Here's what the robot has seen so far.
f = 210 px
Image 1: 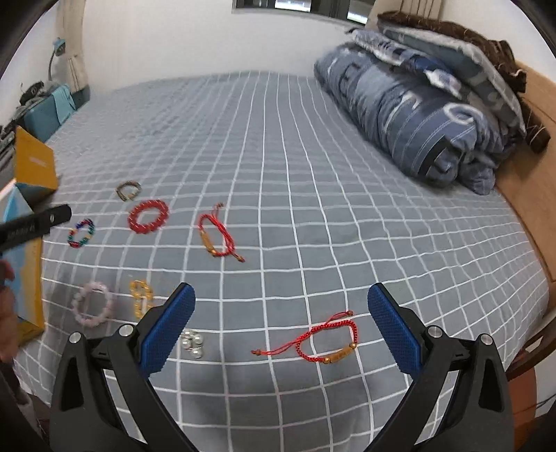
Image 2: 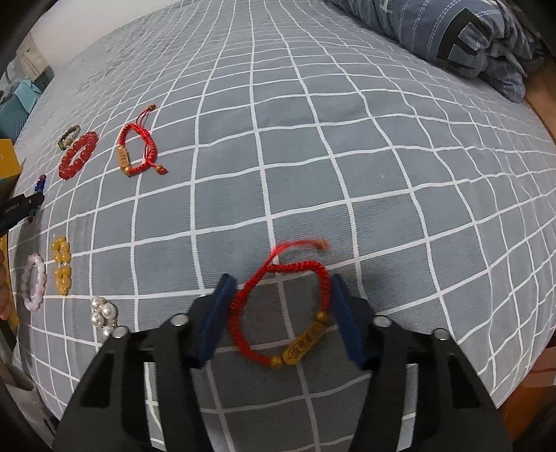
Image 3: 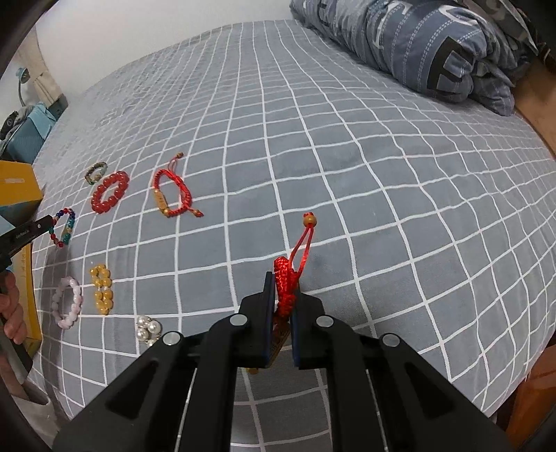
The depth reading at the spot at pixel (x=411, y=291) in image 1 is 246 mm.
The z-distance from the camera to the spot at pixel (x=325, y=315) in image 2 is 105 mm.
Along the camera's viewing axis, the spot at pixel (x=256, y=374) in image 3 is 121 mm out.
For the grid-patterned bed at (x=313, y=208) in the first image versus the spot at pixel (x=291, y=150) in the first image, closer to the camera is the grid-patterned bed at (x=313, y=208) in the first image.
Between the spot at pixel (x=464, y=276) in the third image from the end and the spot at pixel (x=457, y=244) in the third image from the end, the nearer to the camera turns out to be the spot at pixel (x=464, y=276) in the third image from the end.
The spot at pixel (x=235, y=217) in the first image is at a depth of 312 mm.
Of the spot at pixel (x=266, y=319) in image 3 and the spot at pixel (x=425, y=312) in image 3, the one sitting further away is the spot at pixel (x=425, y=312) in image 3.
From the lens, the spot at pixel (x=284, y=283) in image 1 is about 250 mm away.
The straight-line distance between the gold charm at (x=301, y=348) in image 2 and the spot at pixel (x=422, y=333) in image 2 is 73 mm.
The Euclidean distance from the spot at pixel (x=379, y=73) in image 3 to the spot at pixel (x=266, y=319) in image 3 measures 556 mm.
